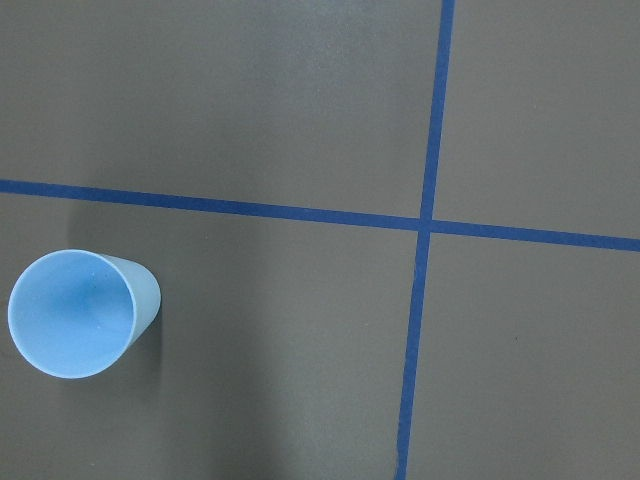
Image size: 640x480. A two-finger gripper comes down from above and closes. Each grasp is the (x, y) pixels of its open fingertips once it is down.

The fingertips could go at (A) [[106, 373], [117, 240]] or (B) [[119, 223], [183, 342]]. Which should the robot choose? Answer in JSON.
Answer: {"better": "A", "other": "slips"}

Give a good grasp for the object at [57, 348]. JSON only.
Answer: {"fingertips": [[66, 243], [118, 368]]}

